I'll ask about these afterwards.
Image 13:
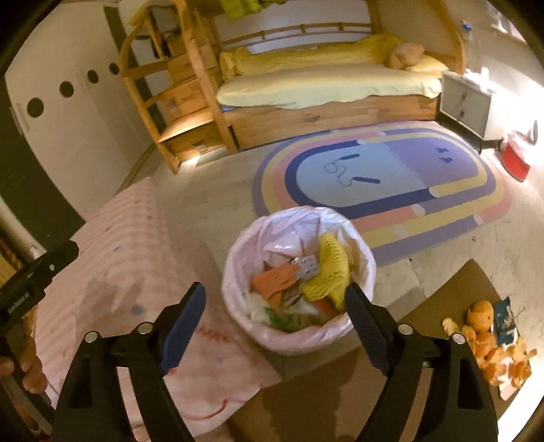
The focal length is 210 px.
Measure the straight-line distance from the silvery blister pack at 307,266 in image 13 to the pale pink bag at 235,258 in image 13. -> Approximately 15.6 cm.
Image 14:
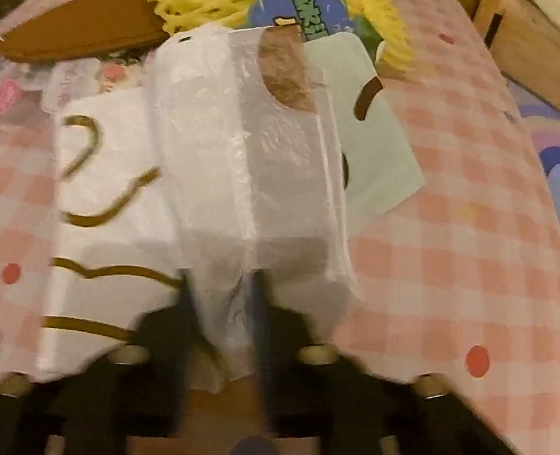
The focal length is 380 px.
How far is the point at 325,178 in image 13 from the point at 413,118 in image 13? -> I get 95.6 cm.
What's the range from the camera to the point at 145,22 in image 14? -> It's 14.7 cm away.
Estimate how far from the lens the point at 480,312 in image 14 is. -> I'd estimate 13.8 cm.
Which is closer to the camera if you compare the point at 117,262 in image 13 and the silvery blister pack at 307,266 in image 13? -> Going with the point at 117,262 in image 13.
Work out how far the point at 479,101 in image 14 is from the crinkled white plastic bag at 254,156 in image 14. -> My estimate is 18.3 cm.
